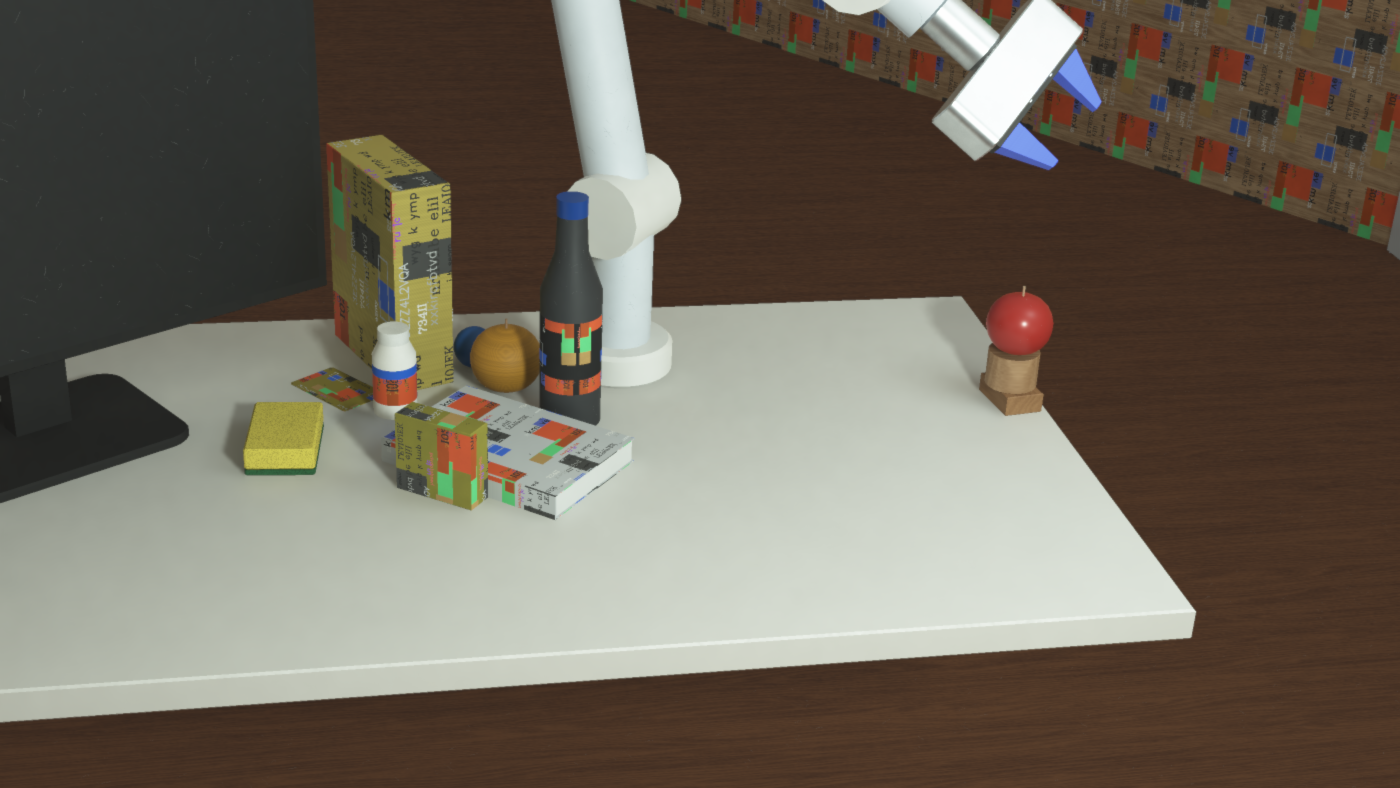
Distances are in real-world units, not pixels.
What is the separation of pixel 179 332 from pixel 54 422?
24.4 cm

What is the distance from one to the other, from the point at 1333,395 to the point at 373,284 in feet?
7.524

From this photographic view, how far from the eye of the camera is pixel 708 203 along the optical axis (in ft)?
14.407

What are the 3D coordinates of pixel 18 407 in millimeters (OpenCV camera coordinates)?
(-629, 12, 1777)

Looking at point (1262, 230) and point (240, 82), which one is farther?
point (1262, 230)

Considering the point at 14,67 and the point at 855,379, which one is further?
the point at 855,379

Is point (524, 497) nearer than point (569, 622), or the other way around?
point (569, 622)

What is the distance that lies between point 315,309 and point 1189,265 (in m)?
1.864

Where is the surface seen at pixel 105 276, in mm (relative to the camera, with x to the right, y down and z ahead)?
(-550, -109, 1779)

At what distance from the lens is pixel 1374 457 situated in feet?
11.181

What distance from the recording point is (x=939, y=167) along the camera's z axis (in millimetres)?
4675

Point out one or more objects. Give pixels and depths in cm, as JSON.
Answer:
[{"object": "sponge", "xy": [283, 438], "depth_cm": 177.1}, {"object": "cylinder", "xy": [1011, 371], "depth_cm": 192.0}]

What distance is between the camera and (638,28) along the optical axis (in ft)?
18.529

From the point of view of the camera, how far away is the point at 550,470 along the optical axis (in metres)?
1.743

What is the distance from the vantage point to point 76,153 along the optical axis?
1.715 metres

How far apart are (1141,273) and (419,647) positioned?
2887 millimetres

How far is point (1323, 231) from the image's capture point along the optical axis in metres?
4.397

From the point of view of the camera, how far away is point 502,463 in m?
1.751
